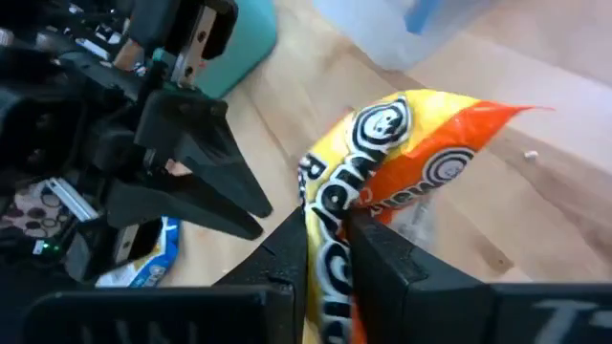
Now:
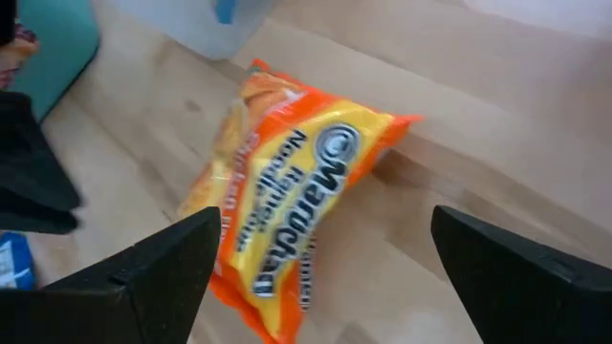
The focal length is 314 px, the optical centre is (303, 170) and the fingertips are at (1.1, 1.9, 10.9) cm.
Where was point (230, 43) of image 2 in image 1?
[411, 55]
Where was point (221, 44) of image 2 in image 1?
[401, 54]
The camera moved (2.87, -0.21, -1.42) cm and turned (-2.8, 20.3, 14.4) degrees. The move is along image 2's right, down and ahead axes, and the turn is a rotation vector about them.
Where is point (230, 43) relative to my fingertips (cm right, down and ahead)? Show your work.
In image 1: (411, 55)
Lens distortion: small
Corrected for the turn = (411, 55) rotated by (2.8, -20.3, -14.4) degrees = (265, 33)
Disparity in x = 265 - 230 = 35 px
Pixels from centre = 265 - 303 = -38 px
Depth = (focal length · move right - pixels from centre · move ahead) / disparity = (314 · 2.87 - (-38) · (-1.42)) / 35 = (901.18 - 53.96) / 35 = 847.22 / 35 = 24.2 cm
Right of the camera = (x - centre x) · depth / focal length = (230 - 303) · 24.2 / 314 = -5.6 cm
Down from the camera = (y - centre y) · depth / focal length = (43 - 170) · 24.2 / 314 = -9.8 cm
Offset = (right, down, depth) - fingertips = (-5.6, -9.8, 24.2) - (1.1, 1.9, 10.9) = (-6.7, -11.7, 13.3) cm
Between the fingers? no
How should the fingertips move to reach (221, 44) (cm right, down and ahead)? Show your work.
In image 1: (401, 54)
Lens distortion: small
Corrected for the turn = (401, 54) rotated by (2.8, -20.3, -14.4) degrees = (255, 33)
Disparity in x = 255 - 221 = 34 px
Pixels from centre = 255 - 303 = -48 px
Depth = (focal length · move right - pixels from centre · move ahead) / disparity = (314 · 2.87 - (-48) · (-1.42)) / 34 = (901.18 - 68.16) / 34 = 833.02 / 34 = 24.5 cm
Right of the camera = (x - centre x) · depth / focal length = (221 - 303) · 24.5 / 314 = -6.4 cm
Down from the camera = (y - centre y) · depth / focal length = (44 - 170) · 24.5 / 314 = -9.8 cm
Offset = (right, down, depth) - fingertips = (-6.4, -9.8, 24.5) - (1.1, 1.9, 10.9) = (-7.5, -11.7, 13.6) cm
Between the fingers? no
